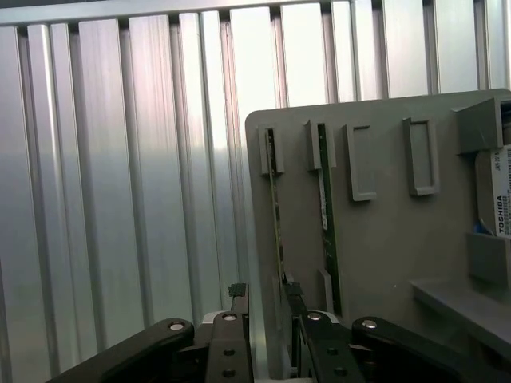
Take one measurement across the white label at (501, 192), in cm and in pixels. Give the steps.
Physical span ≈ 6.0 cm
Edge pixels: (501, 148), (501, 236)
Span in the image = 236 - 148 = 88 px
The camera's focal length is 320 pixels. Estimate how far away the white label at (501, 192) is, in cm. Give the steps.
Depth = focal length · physical span / span in the image = 320 · 6.0 / 88 = 21.8 cm
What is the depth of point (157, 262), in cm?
24.9
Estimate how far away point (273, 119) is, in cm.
23.9
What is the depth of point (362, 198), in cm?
22.9
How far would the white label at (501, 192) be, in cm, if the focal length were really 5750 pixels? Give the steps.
Depth = focal length · physical span / span in the image = 5750 · 6.0 / 88 = 392.0 cm
